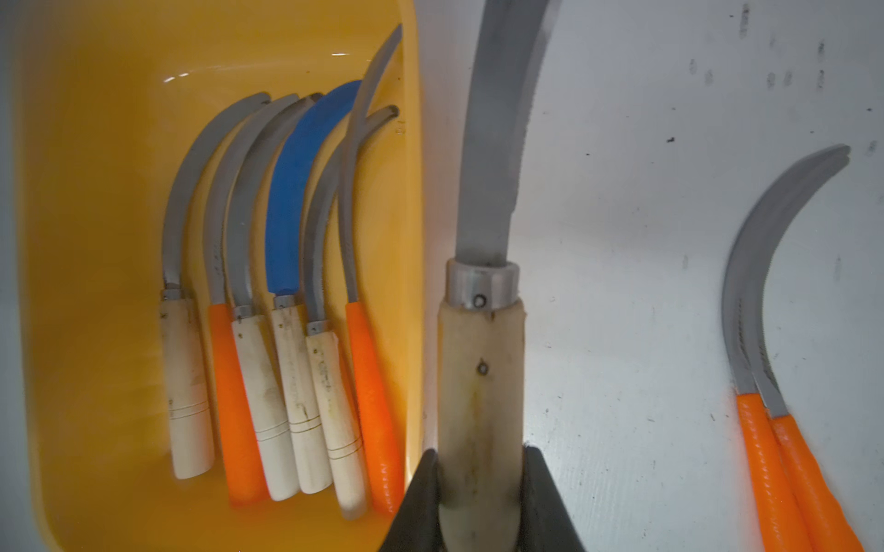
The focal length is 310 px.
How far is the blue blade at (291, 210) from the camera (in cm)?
20.6
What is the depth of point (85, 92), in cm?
20.7
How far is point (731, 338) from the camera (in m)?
0.201
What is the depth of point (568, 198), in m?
0.207
